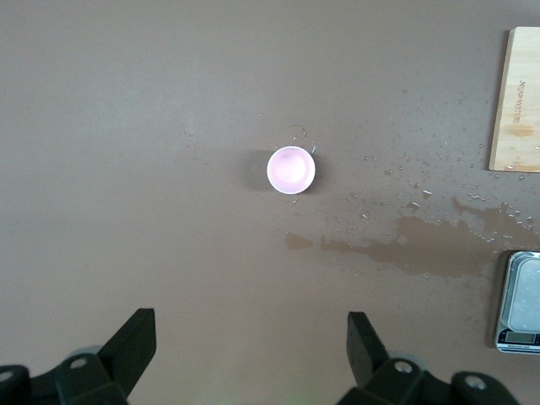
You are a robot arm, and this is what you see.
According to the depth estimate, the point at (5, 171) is 62.0 cm from the camera.
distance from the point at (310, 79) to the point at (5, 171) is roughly 60.0 cm
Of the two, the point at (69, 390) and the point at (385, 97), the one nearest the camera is the point at (69, 390).
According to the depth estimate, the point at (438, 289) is 63.6 cm from the camera.
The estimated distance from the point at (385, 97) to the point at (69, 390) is 60.5 cm.
